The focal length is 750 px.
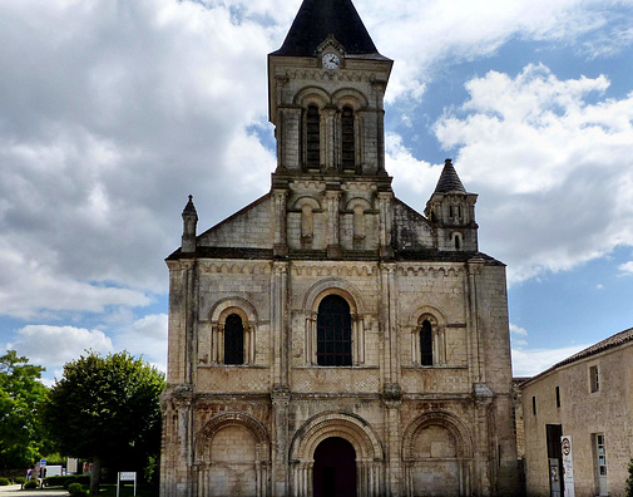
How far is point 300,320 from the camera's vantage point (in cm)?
3426

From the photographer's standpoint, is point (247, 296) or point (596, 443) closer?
point (596, 443)

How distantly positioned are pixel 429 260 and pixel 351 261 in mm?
3743

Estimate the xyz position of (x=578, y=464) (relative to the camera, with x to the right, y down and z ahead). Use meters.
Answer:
(9.66, 7.98, 27.18)

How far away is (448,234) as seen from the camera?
36.7 metres

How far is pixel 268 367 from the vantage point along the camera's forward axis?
110ft

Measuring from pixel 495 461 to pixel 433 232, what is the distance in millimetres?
11135

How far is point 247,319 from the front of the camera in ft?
112

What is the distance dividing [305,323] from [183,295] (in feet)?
18.4

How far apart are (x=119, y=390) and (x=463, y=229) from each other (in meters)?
20.0

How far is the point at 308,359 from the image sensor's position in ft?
111

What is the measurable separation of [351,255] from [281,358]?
19.6 feet

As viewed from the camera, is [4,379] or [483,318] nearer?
[483,318]

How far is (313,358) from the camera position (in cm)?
3402

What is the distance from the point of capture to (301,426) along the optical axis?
32.9m

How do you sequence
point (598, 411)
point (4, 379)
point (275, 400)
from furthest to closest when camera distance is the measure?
point (4, 379), point (275, 400), point (598, 411)

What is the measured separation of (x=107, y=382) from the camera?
40437 millimetres

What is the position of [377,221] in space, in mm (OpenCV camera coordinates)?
(2981, -1307, 36306)

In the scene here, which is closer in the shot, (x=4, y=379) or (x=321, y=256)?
(x=321, y=256)

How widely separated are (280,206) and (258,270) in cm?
327

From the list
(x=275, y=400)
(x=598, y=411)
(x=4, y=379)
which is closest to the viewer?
(x=598, y=411)

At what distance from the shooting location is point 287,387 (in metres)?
33.0

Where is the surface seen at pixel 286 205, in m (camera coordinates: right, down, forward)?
(-1.43, -2.07, 36.01)
